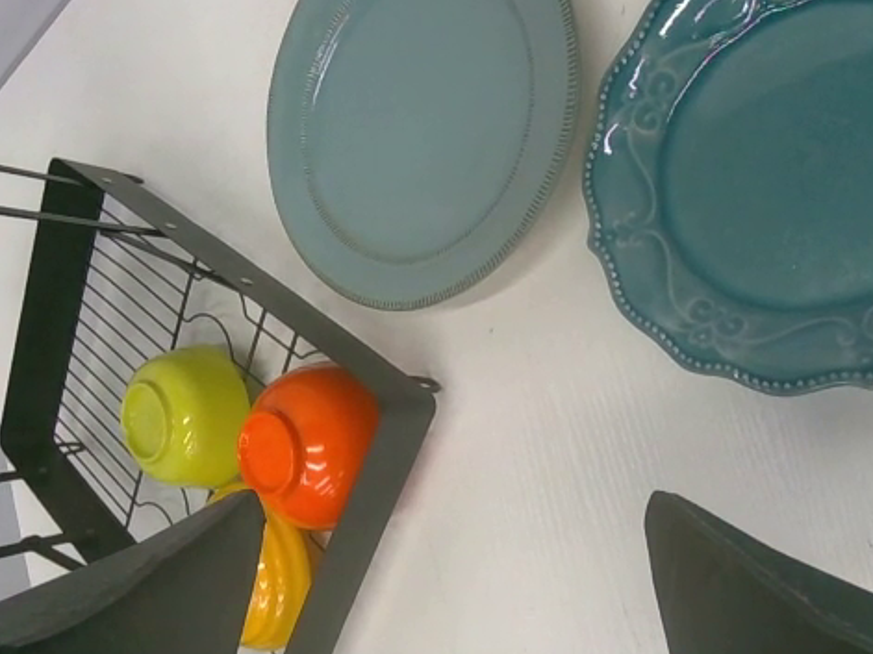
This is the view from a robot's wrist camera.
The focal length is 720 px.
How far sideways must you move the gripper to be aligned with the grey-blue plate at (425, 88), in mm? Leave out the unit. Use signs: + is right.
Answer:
-15
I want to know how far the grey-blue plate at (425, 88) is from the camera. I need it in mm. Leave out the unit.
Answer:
409
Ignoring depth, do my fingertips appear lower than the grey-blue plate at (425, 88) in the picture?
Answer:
yes
